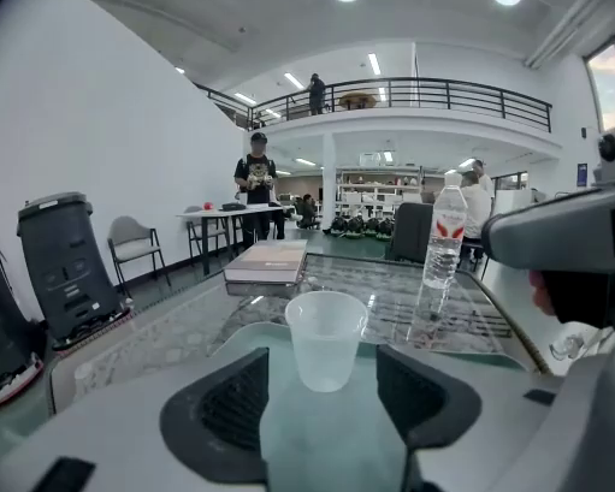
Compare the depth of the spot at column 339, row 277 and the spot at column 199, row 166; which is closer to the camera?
spot at column 339, row 277
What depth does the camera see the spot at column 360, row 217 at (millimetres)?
3774
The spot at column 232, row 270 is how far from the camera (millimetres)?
370
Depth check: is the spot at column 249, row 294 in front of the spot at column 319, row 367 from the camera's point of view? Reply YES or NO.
NO
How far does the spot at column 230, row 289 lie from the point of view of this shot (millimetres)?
353
